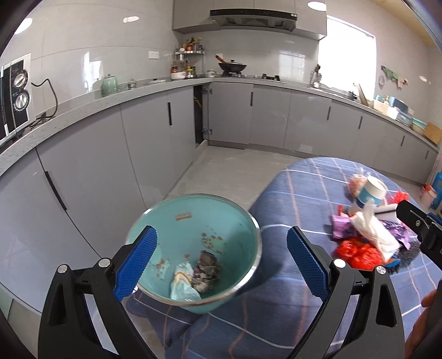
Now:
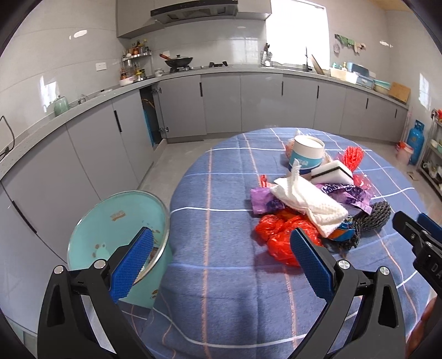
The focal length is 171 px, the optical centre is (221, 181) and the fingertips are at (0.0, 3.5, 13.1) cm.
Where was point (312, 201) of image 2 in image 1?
[380, 234]
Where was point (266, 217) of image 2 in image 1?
[346, 242]
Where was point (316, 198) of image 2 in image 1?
[382, 232]
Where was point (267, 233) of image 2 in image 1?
[347, 255]
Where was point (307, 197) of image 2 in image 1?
[377, 230]
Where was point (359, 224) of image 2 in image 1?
[400, 256]
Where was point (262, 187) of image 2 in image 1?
[339, 215]
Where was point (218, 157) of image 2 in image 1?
[296, 179]
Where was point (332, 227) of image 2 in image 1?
[389, 255]
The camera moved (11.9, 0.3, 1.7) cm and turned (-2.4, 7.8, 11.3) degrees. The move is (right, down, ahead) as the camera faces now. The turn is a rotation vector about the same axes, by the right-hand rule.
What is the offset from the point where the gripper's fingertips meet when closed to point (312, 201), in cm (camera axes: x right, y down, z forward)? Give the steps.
Match in image 1: (380, 234)
Lens distortion: too large to triangulate
Depth by eye ~ 17.9 cm
Right of the camera ~ 10.7 cm
Down from the camera ~ 2.4 cm
Offset = (right, down, depth) - fingertips = (10.7, 2.4, 17.9) - (0.0, 3.5, 13.1) = (10.7, -1.1, 4.8) cm
Between the fingers? no
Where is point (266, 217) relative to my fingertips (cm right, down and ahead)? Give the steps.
Match in image 1: (346, 242)
Lens distortion: too large to triangulate
Depth by eye ~ 20.8 cm
Right of the camera ~ 5.8 cm
Down from the camera ~ 4.5 cm
Offset = (right, down, depth) - fingertips = (5.8, 4.5, 20.8) - (0.0, 3.5, 13.1) = (5.8, 1.0, 7.7) cm
Between the fingers? no
